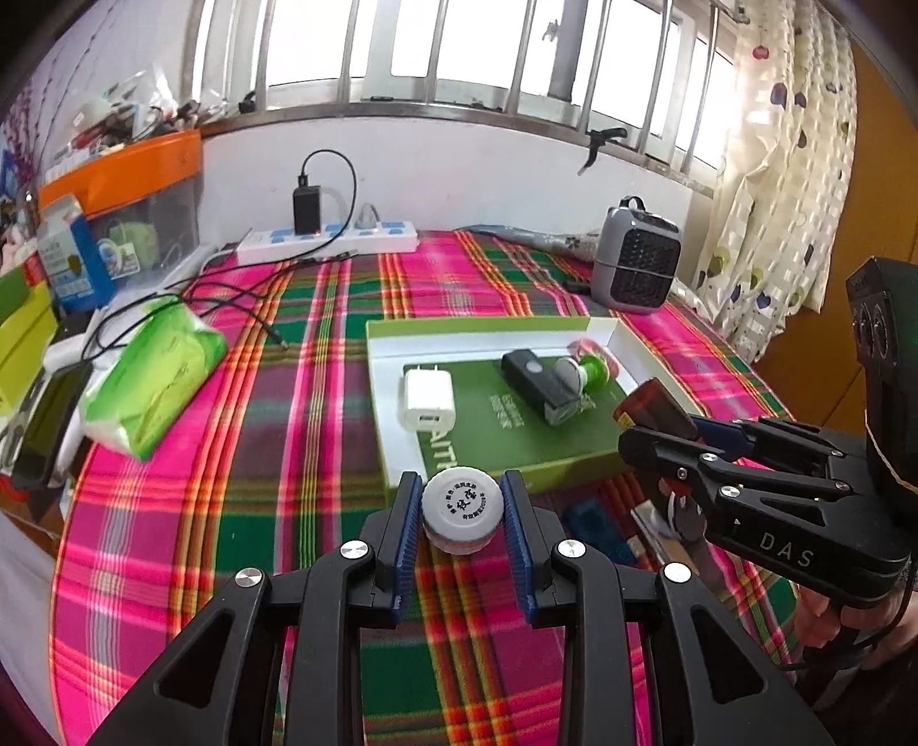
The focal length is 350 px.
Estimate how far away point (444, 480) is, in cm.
11.3
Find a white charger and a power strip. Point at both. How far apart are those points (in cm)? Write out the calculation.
White charger: at (428, 405), depth: about 21.9 cm
Power strip: at (393, 237), depth: about 43.7 cm
Offset in the image plane: about 22.5 cm
Depth offset = 43.7 - 21.9 = 21.8 cm
Total distance = sqrt(offset in the image plane^2 + depth offset^2) = sqrt(22.5^2 + 21.8^2) = 31.3 cm
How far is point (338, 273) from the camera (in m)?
0.389
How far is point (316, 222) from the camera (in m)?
0.412
